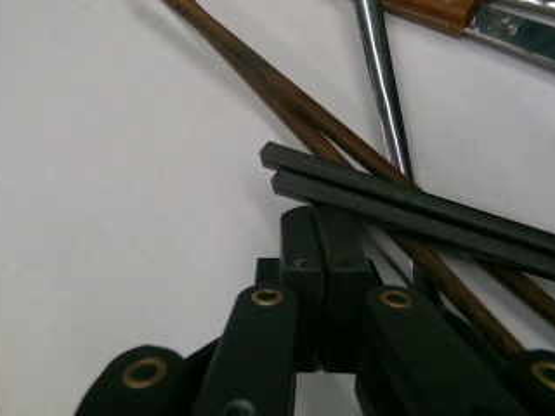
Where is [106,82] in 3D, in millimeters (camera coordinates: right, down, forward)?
(-68, -50, 148)

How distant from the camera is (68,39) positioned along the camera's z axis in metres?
0.160

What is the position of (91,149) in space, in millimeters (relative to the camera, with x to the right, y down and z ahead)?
(-69, -21, 137)

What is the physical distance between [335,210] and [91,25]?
5.58 inches

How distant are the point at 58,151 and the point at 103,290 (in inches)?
2.30

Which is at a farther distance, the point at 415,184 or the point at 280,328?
the point at 415,184

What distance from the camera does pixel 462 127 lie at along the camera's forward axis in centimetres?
12.1

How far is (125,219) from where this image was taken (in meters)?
0.125

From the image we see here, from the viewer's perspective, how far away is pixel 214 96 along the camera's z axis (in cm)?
13.8

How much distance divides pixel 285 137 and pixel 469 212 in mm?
65

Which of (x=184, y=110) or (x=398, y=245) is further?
(x=184, y=110)

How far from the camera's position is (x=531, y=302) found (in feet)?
0.327

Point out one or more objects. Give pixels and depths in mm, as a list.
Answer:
- brown chopsticks (269, 82): 131 mm

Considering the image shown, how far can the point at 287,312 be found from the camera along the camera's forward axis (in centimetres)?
6.4

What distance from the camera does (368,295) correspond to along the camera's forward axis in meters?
0.069

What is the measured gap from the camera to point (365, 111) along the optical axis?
127 millimetres

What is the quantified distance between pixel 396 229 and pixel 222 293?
0.054 metres

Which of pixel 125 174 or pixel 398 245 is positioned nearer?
pixel 398 245
